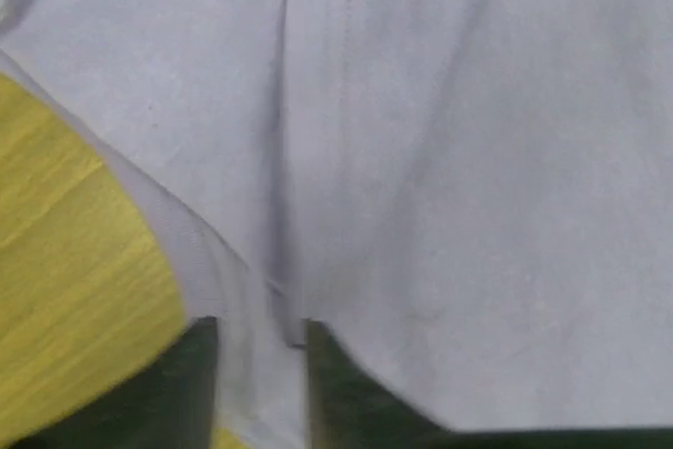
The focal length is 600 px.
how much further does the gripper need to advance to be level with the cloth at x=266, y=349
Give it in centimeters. It's 3.2 cm.
